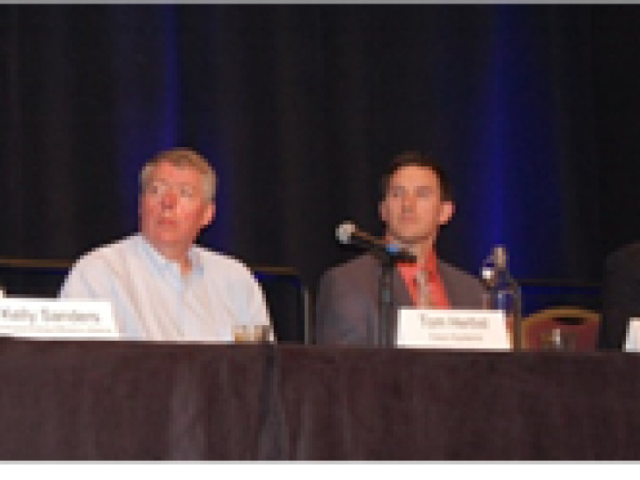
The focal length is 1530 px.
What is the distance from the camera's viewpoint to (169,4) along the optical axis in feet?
19.1

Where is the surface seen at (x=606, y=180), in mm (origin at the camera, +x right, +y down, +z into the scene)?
(1170, -245, 6354)

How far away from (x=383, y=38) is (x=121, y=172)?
1.24m

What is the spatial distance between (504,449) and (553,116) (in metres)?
3.99

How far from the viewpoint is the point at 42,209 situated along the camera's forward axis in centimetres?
548

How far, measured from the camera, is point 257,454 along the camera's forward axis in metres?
2.38

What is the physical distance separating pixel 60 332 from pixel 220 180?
3362 millimetres

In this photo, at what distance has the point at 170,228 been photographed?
11.5 feet

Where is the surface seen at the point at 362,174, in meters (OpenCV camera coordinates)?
(0.16, -0.25, 6.00)

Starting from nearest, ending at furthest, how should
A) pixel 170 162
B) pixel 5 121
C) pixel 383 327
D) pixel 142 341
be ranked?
1. pixel 142 341
2. pixel 383 327
3. pixel 170 162
4. pixel 5 121

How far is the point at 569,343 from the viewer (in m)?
3.06

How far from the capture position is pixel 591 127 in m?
6.38

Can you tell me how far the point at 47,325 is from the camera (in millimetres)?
2451

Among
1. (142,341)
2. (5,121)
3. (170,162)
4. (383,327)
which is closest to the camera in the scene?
(142,341)

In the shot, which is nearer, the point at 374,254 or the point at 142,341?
the point at 142,341

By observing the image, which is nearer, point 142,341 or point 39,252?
point 142,341

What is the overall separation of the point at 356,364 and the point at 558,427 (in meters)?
0.37

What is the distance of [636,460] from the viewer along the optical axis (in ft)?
8.57

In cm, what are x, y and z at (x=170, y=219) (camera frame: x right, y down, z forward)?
(-34, -5, 352)

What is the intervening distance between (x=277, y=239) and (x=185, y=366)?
3501mm

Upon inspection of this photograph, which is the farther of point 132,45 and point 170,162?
point 132,45

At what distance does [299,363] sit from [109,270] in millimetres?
1070

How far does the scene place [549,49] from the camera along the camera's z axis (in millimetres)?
6394
